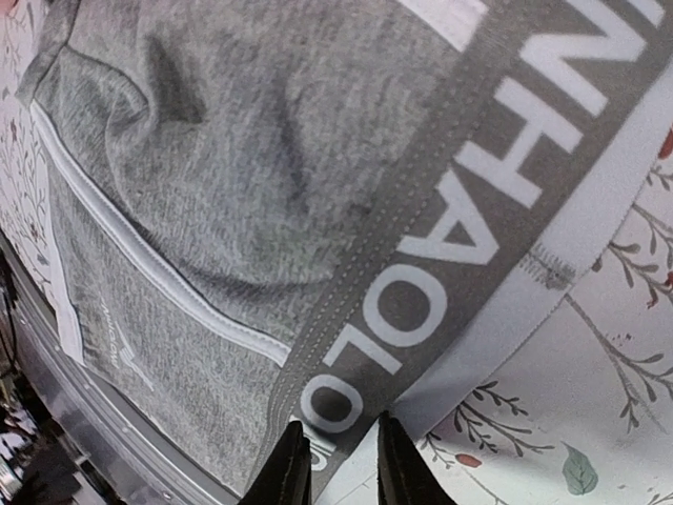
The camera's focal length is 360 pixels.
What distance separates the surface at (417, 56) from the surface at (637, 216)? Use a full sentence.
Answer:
The straight-line distance between the surface at (417, 56) and the surface at (637, 216) is 0.053 m.
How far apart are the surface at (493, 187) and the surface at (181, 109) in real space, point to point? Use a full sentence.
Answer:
The Euclidean distance from the surface at (493, 187) to the surface at (181, 109) measures 0.081 m.
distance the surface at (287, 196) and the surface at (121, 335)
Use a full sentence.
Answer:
The distance from the surface at (287, 196) to the surface at (121, 335) is 0.141 m.
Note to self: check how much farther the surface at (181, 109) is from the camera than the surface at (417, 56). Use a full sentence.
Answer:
The surface at (181, 109) is more remote from the camera than the surface at (417, 56) by 0.026 m.
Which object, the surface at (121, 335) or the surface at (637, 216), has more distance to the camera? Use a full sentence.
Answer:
In terms of distance to the camera, between the surface at (121, 335) and the surface at (637, 216) the larger belongs to the surface at (121, 335).
